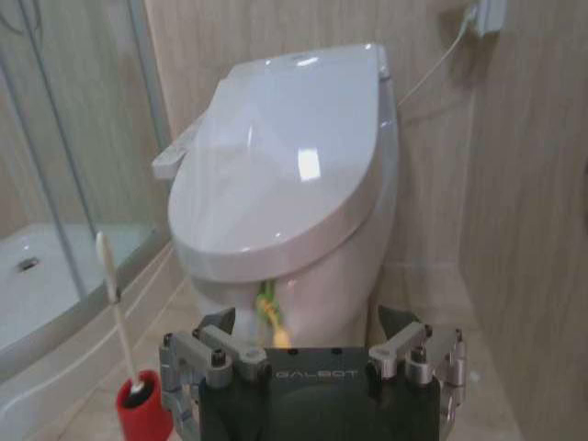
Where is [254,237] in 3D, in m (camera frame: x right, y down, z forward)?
(-0.050, 0.012, 0.368)

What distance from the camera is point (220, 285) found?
0.371 meters

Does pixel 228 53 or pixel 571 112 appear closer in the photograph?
pixel 571 112

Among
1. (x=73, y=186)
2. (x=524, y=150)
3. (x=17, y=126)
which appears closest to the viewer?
(x=524, y=150)

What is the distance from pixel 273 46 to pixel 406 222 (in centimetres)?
63.3

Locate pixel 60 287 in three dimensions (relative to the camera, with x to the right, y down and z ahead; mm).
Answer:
(-739, 149, 921)

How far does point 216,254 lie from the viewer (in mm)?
359

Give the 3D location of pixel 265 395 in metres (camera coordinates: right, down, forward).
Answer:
(-0.011, 0.051, 0.117)

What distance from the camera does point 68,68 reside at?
0.807 metres

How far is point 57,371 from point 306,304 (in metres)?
0.832

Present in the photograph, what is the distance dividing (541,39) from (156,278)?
126.4 centimetres

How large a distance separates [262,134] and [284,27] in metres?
0.523

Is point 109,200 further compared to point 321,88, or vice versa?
point 109,200

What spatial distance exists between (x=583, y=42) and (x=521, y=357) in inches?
17.36

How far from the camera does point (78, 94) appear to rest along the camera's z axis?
84.5cm

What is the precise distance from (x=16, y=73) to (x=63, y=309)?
1.567ft

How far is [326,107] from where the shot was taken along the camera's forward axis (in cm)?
55.8

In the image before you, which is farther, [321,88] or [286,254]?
[321,88]

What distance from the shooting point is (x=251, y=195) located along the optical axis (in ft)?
1.443

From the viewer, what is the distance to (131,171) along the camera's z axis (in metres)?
1.087

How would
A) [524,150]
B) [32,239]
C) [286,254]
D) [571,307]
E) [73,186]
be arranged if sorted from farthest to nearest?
[32,239], [73,186], [524,150], [571,307], [286,254]

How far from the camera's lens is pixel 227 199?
0.449m

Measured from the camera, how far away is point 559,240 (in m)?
0.486
